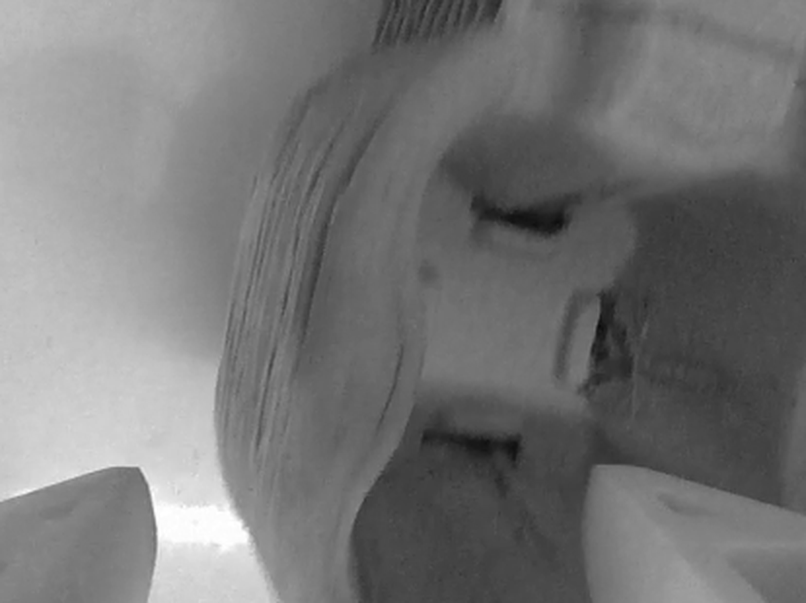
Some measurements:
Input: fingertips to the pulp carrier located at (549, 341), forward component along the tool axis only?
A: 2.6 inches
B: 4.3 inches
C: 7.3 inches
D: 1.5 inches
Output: A
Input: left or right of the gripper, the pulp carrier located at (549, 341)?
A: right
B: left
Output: A
